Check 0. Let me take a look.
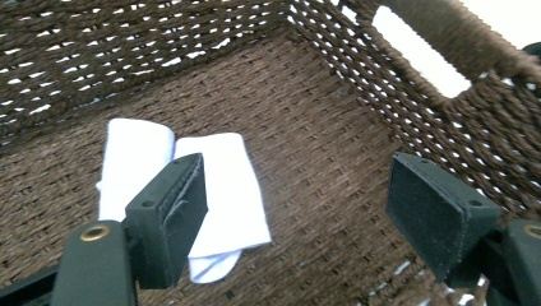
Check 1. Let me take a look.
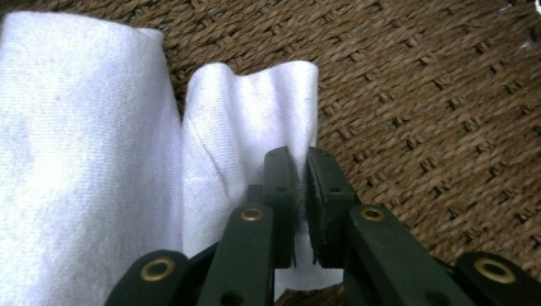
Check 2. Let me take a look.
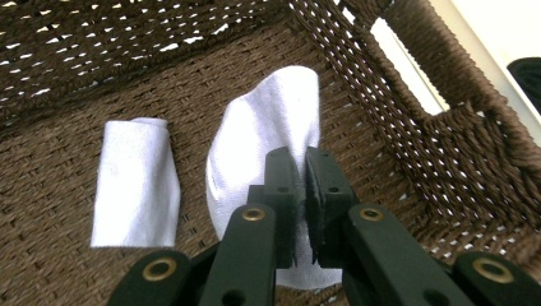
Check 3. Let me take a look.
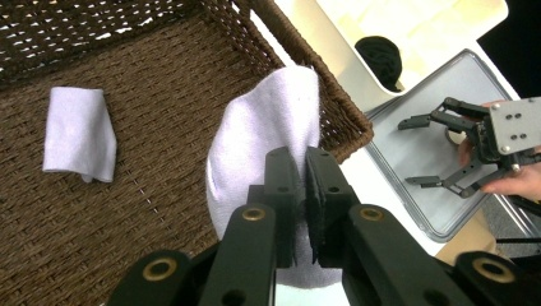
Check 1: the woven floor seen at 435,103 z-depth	5 inches
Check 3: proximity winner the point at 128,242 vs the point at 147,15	the point at 128,242
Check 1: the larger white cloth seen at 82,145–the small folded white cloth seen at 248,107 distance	2 inches
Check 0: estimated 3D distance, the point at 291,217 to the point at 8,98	8 inches
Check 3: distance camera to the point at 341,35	12 inches
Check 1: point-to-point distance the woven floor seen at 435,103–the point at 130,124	5 inches
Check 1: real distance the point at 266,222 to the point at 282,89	2 inches
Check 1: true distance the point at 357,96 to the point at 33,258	5 inches
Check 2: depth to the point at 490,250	7 inches
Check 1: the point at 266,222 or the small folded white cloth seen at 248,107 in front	the point at 266,222
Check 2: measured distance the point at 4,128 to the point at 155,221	6 inches
